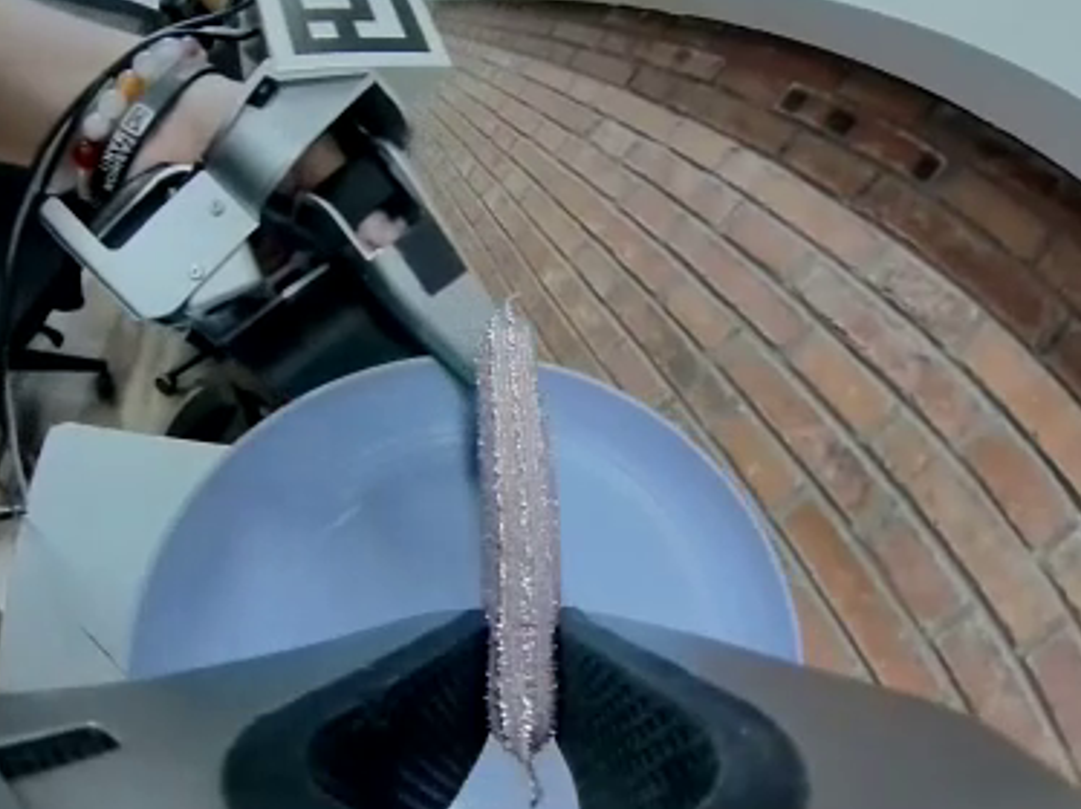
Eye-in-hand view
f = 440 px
Q1. Verify: width of the scrubber at (515,518) > 4 cm? True or false?
A1. False.

Q2. depth from camera for the scrubber at (515,518)
Use cm.
A2. 11.0 cm.

